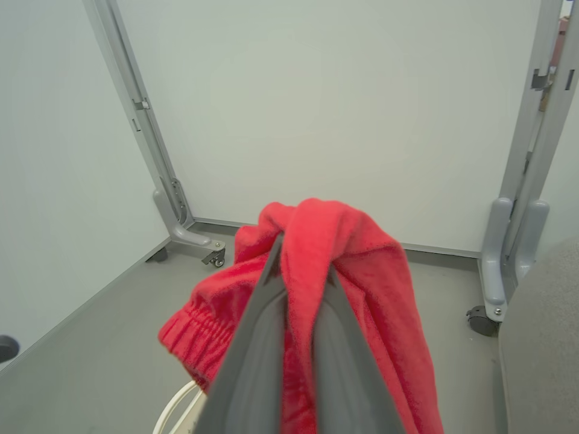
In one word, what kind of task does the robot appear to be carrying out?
Laundry
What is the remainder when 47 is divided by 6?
The remainder is 5.
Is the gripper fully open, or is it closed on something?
The gripper is closed on an item.
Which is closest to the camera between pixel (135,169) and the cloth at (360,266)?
The cloth at (360,266).
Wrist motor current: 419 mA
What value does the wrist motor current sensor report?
The wrist motor current sensor reports 419 mA.
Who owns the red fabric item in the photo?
The photo does not show who owns the red fabric item.
